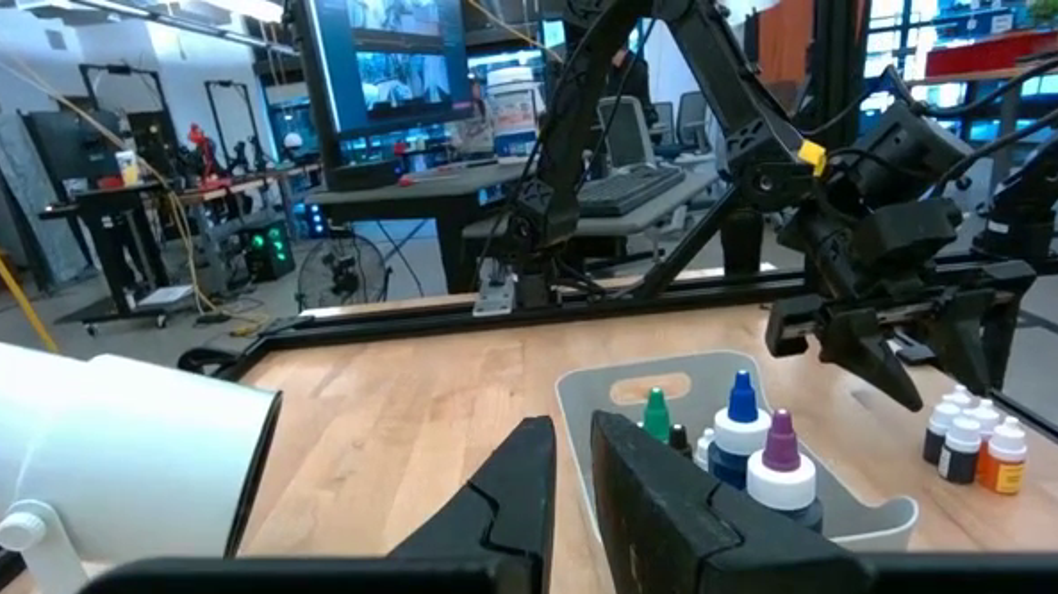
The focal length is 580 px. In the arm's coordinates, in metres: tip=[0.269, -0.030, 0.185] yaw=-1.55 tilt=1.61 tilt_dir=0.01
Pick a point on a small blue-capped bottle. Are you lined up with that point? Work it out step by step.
Small blue-capped bottle: pixel (741, 420)
Spot straight below the gripper: below the image
Offset right in the image ≈ 0.093 m
Offset up in the image ≈ 0.156 m
Image right, in the arm's axes = (cos(yaw), sin(yaw)) = (cos(-1.55), sin(-1.55)) = (0.021, -1.000)
Image up, in the arm's axes = (-sin(yaw), cos(yaw)) = (1.000, 0.021)
Move = offset right × image right + offset up × image up = 0.093 × (0.021, -1.000) + 0.156 × (1.000, 0.021) = (0.158, -0.090) m
New position = tip + move = (0.269, -0.030) + (0.158, -0.090) = (0.427, -0.120) m
Length of the move = √(0.158² + (-0.090)²) = 0.182 m
Lined up (within 0.02 m)? 0.182 ≥ 0.02, so no
